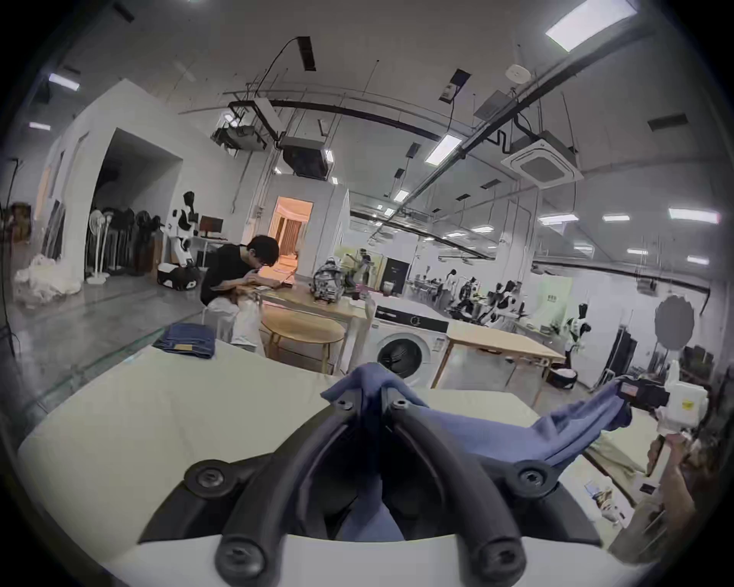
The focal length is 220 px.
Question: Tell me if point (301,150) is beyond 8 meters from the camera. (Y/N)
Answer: N

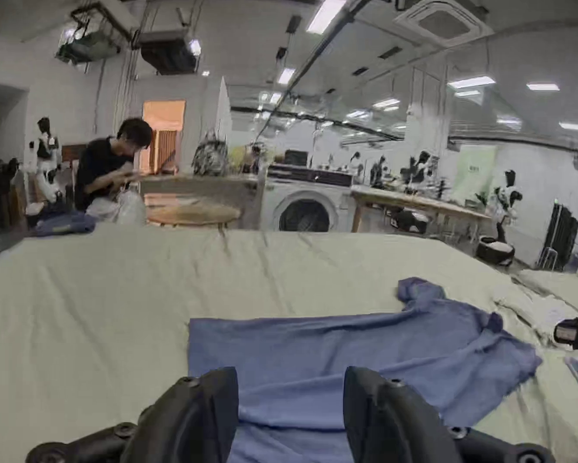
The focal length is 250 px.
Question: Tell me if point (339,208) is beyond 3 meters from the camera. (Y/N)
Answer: N

